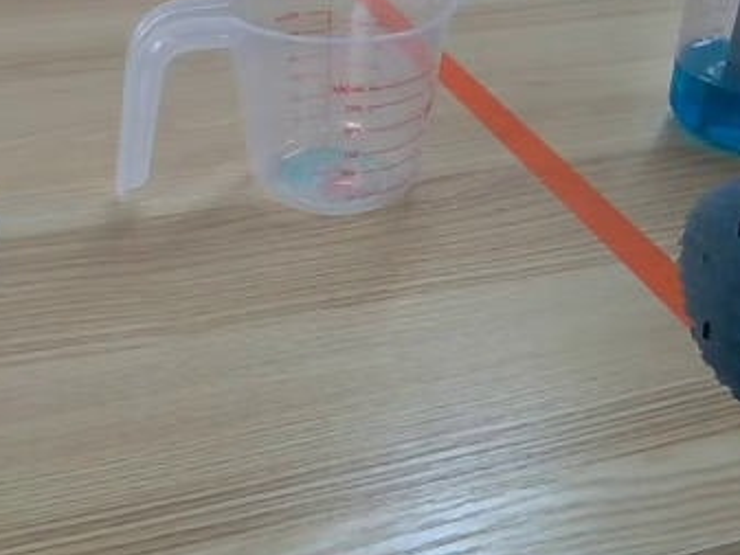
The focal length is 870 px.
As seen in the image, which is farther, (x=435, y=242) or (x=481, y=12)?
(x=481, y=12)

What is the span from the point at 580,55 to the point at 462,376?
29.2 centimetres

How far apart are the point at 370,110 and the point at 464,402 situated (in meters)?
0.12

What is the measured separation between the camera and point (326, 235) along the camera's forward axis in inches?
14.03

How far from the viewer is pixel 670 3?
1.975 ft

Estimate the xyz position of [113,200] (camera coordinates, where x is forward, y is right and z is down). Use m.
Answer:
(0.365, -0.112, -0.033)

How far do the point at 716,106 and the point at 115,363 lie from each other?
1.004ft

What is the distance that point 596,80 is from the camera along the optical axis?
49.5 centimetres

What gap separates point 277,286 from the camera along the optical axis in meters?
0.33

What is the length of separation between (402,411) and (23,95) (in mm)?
289

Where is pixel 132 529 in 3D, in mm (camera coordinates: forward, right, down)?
(237, -66, 70)

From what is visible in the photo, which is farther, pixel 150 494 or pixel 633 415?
pixel 633 415

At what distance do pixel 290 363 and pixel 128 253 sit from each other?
0.294 feet

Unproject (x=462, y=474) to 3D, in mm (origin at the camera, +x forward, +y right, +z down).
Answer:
(264, 26, 58)

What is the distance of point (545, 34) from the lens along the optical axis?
0.55m

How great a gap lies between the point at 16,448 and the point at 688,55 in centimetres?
35.3

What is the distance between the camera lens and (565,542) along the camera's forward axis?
9.78 inches

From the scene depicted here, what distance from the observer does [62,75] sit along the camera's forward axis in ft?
1.51

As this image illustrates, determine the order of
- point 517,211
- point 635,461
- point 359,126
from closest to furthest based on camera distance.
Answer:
point 635,461 < point 359,126 < point 517,211

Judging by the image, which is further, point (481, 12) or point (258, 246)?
point (481, 12)

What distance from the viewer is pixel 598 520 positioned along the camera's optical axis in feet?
0.84

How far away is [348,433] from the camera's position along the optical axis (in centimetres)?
27.3

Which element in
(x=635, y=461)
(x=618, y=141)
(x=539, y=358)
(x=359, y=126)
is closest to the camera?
(x=635, y=461)
